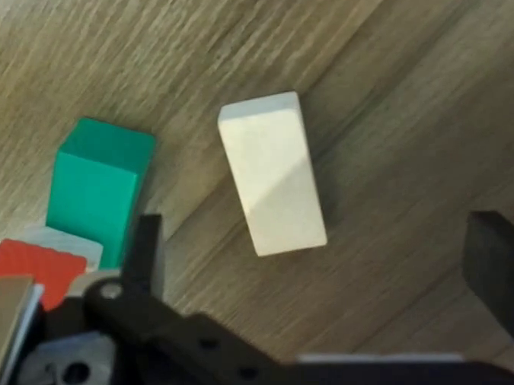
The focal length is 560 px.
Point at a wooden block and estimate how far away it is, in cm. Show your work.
Position in the image: (260, 123)
Endpoints: (235, 182), (311, 167)
Apparent size = sqrt((311 - 235)**2 + (182 - 167)**2) = 77 px
True size ~ 2.8 cm
Distance from the camera = focal length * true size / apparent size = 560 * 2.8 / 77 = 20.4 cm
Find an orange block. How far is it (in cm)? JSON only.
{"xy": [54, 268], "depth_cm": 18.2}
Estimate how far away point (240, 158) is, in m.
0.200
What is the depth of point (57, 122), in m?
0.217
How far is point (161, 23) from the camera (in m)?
0.195
